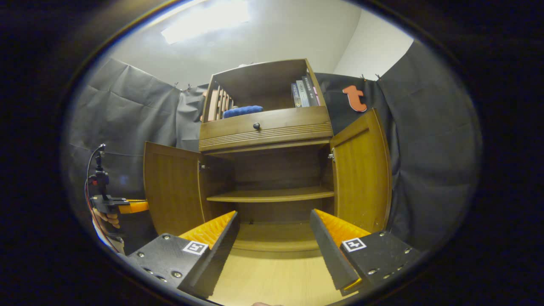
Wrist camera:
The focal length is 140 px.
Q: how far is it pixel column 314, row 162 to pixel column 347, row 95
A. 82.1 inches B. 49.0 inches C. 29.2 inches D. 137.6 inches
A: C.
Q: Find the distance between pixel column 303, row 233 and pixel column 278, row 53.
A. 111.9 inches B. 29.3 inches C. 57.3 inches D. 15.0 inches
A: A.
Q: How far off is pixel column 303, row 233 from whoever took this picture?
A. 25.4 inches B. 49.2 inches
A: A.
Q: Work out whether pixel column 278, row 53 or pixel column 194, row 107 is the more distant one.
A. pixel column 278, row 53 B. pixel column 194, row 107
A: A.
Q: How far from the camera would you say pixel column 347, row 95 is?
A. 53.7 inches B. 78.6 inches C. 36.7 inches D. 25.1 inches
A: C.
